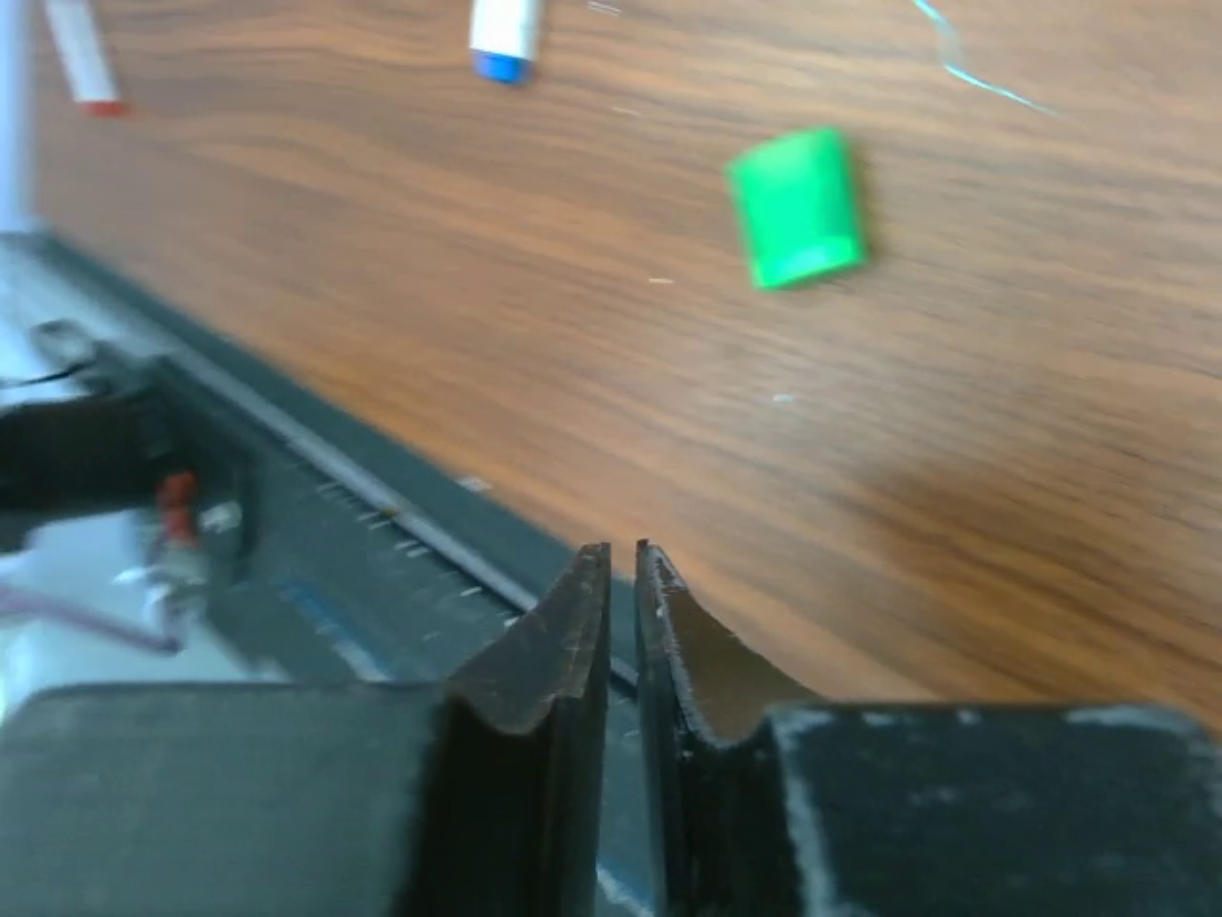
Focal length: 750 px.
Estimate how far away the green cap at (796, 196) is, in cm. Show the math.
Real size ≈ 3.3 cm
Edges: (784, 135), (814, 279)
Size in pixels = √((814 − 784)² + (279 − 135)²) = 147 px
Distance = focal length × real size / size in pixels = 750 × 3.3 / 147 = 16.8 cm
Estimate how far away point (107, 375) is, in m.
0.444
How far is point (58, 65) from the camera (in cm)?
44.8
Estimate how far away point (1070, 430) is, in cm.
15.3
